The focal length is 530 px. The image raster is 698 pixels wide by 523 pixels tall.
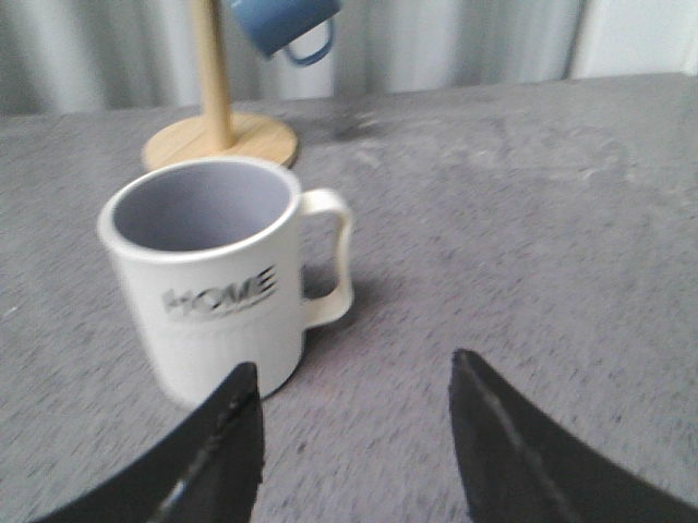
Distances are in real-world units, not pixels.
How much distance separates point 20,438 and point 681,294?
1.155 feet

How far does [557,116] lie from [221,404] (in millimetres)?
499

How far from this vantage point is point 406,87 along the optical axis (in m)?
0.59

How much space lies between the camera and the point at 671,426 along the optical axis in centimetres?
24.1

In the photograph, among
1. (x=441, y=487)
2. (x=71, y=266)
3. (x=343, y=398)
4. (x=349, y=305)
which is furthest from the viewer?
(x=71, y=266)

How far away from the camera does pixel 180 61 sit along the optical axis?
54.5 cm

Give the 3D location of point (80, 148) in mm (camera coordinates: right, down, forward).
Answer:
(-245, -91, 484)

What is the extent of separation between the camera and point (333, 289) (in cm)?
32.0

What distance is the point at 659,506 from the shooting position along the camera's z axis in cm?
6.1

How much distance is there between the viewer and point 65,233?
1.237 feet

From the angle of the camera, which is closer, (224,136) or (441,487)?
(441,487)

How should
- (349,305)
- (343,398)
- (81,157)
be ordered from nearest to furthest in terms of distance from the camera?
(343,398) < (349,305) < (81,157)

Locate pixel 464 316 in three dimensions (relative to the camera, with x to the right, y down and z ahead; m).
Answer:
(0.062, 0.037, 0.300)

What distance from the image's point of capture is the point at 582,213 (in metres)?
0.38

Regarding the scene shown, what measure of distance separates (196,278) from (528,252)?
0.747 ft

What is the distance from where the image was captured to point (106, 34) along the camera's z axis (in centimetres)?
54.8

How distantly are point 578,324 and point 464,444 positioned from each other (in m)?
0.21

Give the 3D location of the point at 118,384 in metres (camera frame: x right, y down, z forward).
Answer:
(-0.117, 0.067, 0.268)

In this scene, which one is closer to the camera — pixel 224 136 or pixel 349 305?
pixel 349 305

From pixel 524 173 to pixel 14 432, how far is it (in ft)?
1.23

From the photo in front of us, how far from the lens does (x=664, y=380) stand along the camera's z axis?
0.26m

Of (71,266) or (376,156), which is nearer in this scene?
(71,266)
